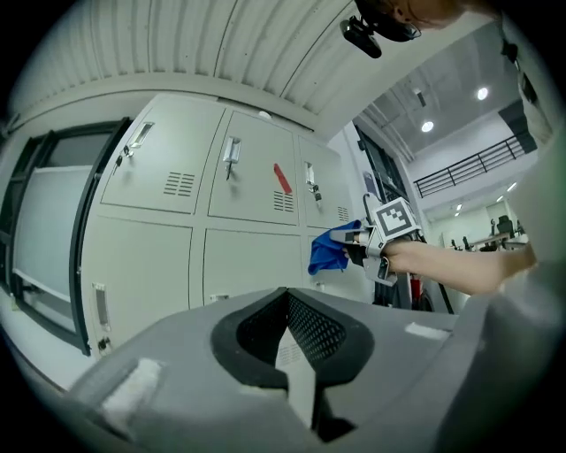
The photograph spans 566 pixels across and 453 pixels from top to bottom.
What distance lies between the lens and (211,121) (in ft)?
1.12

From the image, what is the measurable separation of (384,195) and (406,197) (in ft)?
8.43

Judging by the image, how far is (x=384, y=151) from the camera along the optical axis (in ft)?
14.29

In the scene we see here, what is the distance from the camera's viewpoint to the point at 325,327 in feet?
0.21

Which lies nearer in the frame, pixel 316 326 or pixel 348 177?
pixel 316 326

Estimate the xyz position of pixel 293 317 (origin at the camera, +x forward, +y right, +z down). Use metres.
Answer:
(0.092, 0.006, 0.072)

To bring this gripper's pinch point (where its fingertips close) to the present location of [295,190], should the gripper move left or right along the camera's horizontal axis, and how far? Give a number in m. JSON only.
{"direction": "right", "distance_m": 0.029}

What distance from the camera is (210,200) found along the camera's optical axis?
11.73 inches

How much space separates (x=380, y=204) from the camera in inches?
43.50

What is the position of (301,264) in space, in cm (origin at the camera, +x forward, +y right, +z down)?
(37.8, 4.7, 11.8)

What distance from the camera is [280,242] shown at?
36.4 centimetres

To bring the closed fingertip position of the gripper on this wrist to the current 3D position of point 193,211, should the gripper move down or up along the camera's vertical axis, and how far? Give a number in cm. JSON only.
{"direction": "up", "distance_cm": 8.3}

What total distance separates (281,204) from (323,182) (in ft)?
0.79

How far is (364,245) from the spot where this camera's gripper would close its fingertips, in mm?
219

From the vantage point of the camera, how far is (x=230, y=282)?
275 mm

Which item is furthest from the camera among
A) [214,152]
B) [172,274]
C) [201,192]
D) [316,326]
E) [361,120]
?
[361,120]

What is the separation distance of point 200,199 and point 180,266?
0.16 metres

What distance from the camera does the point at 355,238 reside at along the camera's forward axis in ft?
0.88

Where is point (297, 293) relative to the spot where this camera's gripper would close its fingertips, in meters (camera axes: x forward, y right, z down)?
(-0.014, 0.002, 0.000)

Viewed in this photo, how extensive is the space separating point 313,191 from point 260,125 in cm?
32.9

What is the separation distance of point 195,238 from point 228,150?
0.879 ft

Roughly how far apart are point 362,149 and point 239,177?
2.63 metres

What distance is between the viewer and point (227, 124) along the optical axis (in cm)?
37.0

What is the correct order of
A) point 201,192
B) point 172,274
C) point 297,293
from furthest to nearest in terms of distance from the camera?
1. point 201,192
2. point 172,274
3. point 297,293

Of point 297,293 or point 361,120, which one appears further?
point 361,120

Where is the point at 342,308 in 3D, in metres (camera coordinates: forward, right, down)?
(0.073, 0.037, 0.053)

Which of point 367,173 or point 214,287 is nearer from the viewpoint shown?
point 214,287
